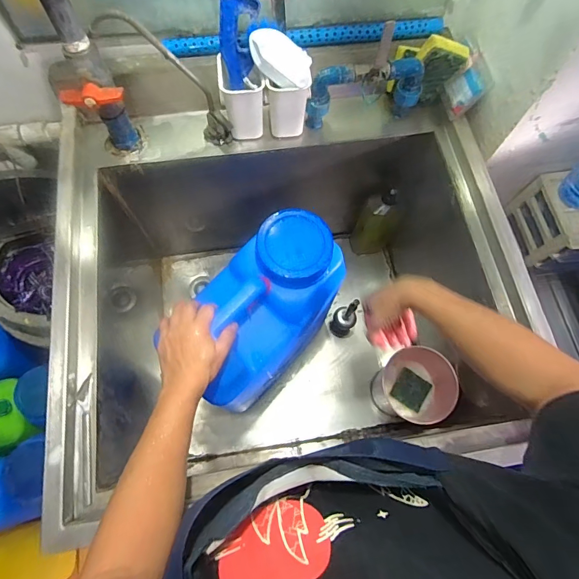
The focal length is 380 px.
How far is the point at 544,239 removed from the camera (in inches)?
31.81

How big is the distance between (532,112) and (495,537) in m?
0.616

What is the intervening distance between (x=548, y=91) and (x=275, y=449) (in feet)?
2.841

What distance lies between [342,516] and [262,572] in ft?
0.216

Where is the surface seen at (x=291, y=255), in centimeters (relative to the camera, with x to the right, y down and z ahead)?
(0.3, -5.3, 60.4)

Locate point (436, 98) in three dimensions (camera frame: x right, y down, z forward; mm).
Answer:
(279, -362, 725)

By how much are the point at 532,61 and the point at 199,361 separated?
0.648 meters

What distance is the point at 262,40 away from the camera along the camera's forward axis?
55.9 centimetres

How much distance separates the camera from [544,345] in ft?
1.398

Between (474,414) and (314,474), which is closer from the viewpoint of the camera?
(314,474)

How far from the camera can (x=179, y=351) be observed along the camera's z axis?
0.514 meters

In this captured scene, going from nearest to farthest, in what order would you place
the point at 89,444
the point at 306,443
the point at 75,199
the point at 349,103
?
the point at 89,444 < the point at 75,199 < the point at 349,103 < the point at 306,443

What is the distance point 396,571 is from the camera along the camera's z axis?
0.769 feet

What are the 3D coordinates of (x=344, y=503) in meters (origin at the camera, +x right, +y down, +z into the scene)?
(0.044, 0.170, 0.305)

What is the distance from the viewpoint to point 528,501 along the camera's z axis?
27.0 centimetres

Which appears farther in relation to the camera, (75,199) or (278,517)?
(75,199)

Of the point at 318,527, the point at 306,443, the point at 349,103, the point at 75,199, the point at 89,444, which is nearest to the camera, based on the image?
the point at 318,527

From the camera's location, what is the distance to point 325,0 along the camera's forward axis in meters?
0.649

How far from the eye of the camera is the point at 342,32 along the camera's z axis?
0.679 meters

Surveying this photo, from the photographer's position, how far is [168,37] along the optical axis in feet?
2.183

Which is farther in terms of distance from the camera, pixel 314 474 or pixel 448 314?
pixel 448 314

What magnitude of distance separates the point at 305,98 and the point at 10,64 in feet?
1.778

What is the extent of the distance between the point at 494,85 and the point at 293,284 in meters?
0.477
